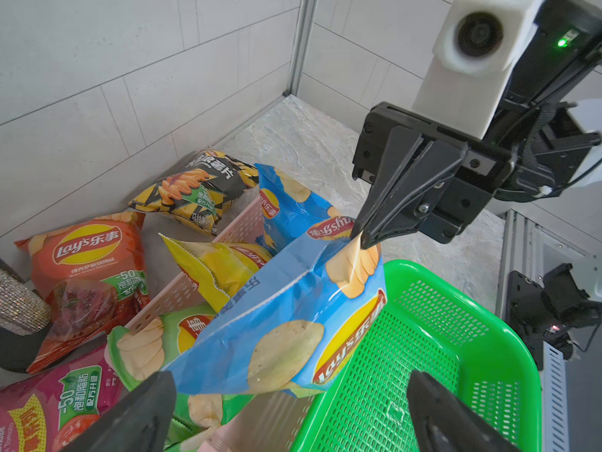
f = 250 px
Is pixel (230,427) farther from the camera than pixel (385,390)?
No.
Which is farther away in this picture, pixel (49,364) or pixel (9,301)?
Pixel (49,364).
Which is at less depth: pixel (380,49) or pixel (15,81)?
Pixel (15,81).
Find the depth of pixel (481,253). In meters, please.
0.61 metres.
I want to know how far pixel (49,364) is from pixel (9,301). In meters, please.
0.10 metres.
